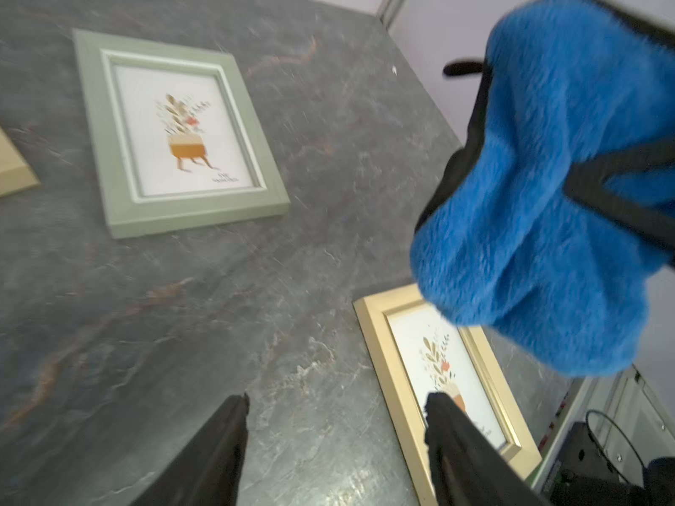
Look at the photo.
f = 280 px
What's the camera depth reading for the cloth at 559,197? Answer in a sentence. It's about 5.2in away.
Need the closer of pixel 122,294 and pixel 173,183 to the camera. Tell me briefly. Pixel 122,294.
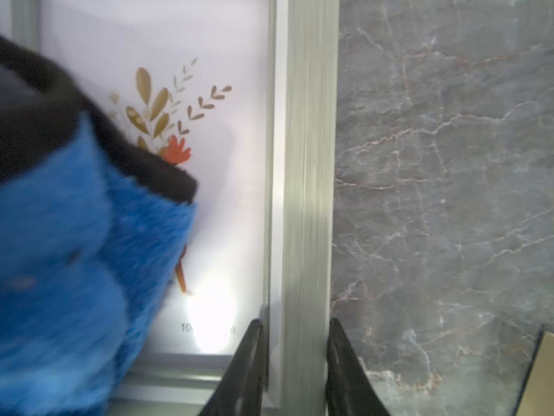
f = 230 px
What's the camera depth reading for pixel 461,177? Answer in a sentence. It's about 3.8in away.
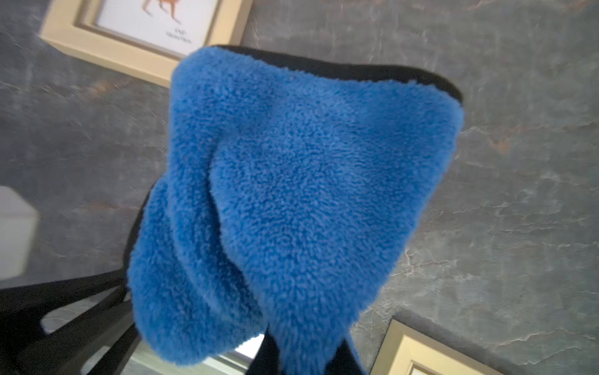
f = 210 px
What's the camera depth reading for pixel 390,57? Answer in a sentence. It's about 8.3in away.
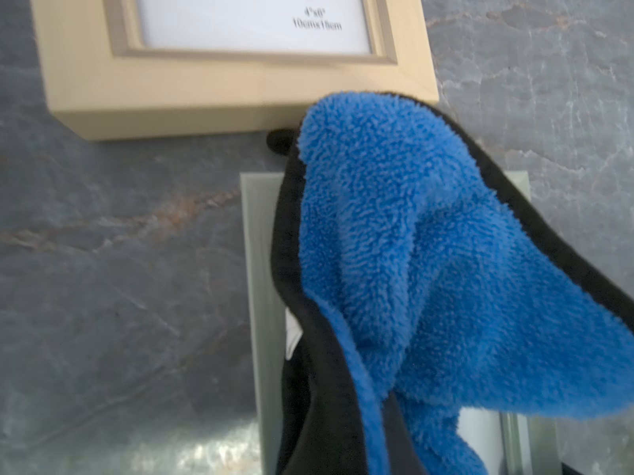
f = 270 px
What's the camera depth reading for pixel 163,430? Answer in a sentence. It's about 4.3in away.
